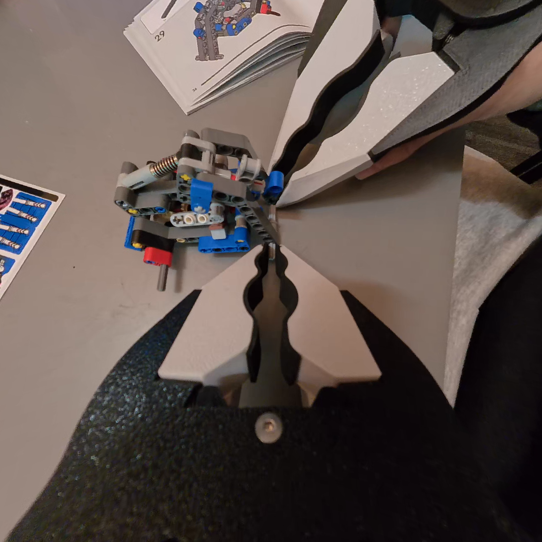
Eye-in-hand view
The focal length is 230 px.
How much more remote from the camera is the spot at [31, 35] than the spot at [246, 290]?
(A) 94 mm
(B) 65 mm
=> A
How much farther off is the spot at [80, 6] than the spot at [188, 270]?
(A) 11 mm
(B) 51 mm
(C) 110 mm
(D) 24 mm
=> B
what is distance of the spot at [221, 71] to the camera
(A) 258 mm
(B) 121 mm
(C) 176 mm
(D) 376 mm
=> C
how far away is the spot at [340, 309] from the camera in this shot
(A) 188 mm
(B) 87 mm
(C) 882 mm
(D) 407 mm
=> B
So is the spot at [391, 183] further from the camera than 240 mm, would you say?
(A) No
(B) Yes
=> A
